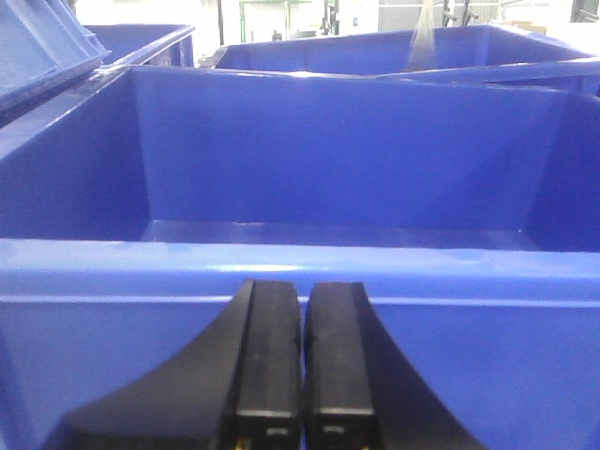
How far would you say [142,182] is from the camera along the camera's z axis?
450 millimetres

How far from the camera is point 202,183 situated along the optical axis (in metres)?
0.506

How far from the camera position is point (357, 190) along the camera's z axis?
1.633 feet

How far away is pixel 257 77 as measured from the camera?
45.1 cm

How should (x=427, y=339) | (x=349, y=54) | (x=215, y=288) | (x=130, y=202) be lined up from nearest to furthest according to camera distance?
(x=215, y=288)
(x=427, y=339)
(x=130, y=202)
(x=349, y=54)

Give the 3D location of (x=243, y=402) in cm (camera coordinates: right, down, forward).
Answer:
(-0.8, 3.3, 7.7)

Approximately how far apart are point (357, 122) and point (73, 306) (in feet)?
1.254

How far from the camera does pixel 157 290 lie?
0.459 ft

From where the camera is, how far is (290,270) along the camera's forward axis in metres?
0.134

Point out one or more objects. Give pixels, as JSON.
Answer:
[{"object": "blue bin", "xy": [301, 266]}]

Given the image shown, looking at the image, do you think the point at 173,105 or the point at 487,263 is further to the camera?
the point at 173,105

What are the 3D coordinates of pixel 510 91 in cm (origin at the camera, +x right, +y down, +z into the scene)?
(22.0, -11.2, 46.3)

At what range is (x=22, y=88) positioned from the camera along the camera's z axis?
1.037 ft

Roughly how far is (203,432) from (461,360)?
145 millimetres

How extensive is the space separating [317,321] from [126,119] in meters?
0.347

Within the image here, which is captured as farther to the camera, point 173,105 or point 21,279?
point 173,105

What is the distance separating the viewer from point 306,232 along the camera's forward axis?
1.631 feet

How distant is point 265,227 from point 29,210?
28.0 cm
